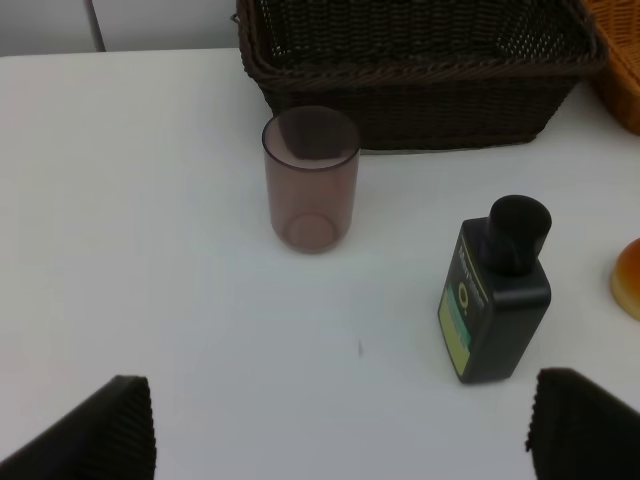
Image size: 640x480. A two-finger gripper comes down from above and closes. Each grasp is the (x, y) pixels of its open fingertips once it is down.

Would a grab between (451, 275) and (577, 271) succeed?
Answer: Yes

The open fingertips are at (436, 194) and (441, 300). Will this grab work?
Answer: No

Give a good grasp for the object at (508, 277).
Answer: [[438, 253], [575, 251]]

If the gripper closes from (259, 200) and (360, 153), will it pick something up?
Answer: Yes

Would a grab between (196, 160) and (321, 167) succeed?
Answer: No

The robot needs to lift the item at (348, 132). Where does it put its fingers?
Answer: [[249, 168], [372, 172]]

